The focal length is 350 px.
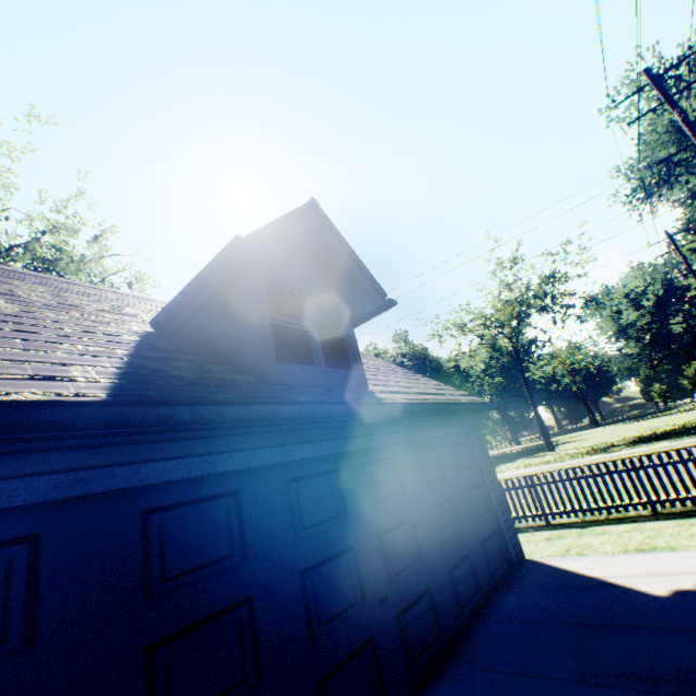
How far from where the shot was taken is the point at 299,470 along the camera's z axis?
4090 millimetres

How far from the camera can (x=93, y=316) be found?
5152 mm

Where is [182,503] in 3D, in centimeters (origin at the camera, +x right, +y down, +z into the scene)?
(-143, 134, 302)

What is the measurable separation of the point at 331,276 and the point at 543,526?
9.11 metres

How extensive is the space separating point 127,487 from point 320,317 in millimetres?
4008

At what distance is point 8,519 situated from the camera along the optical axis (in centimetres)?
223

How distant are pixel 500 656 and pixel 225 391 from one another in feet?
15.7

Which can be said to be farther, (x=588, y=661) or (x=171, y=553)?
(x=588, y=661)

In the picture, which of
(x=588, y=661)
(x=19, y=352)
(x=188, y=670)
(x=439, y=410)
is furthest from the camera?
(x=439, y=410)

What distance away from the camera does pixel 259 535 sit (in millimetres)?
3426

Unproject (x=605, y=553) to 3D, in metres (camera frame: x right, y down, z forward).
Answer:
(5.06, 4.03, 6.88)

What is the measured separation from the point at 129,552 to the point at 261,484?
1.26 meters

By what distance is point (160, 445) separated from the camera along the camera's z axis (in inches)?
119

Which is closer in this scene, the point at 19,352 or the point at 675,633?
the point at 19,352

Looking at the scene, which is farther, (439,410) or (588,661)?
(439,410)

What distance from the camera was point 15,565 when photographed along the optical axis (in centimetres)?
218

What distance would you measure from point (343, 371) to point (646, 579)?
5.74m

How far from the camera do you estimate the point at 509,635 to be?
16.0 ft

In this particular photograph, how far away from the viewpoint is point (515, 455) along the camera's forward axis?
43784 millimetres

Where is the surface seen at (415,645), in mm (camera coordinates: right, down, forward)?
(841, 3715, 4379)

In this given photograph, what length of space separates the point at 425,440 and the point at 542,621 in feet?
9.78

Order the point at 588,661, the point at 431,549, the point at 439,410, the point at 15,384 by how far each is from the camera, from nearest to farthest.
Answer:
the point at 15,384, the point at 588,661, the point at 431,549, the point at 439,410

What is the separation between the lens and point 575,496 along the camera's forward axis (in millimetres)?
9680
